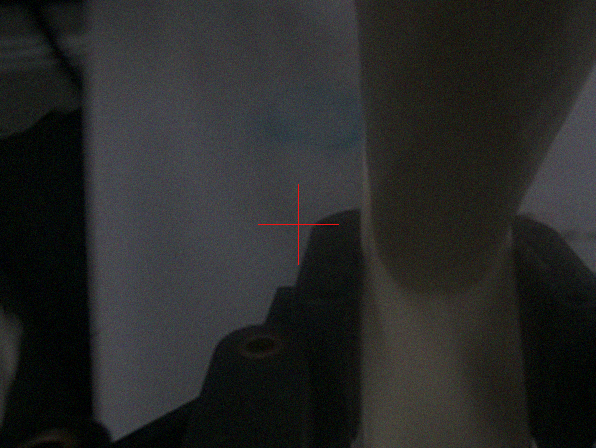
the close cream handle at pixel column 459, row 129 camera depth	6.7 cm
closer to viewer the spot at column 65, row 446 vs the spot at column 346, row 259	the spot at column 65, row 446
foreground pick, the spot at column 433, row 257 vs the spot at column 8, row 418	the spot at column 433, row 257
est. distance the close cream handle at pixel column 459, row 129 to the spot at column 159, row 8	31.0 cm
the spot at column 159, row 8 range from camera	33.9 cm
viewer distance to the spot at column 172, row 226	25.0 cm
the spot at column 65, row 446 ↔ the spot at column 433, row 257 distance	5.6 cm
